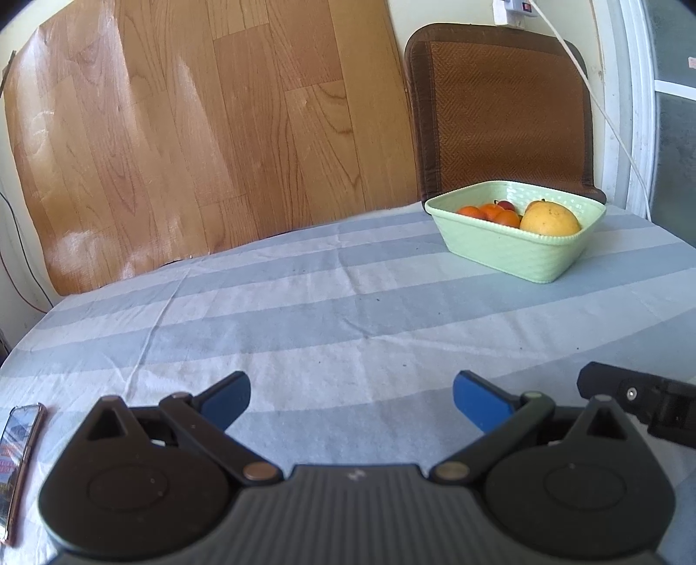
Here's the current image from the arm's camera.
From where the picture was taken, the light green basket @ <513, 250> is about 26 cm away.
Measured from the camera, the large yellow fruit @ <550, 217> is 25 cm away.
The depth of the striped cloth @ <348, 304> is 29 cm.
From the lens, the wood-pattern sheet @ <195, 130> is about 40 cm away.
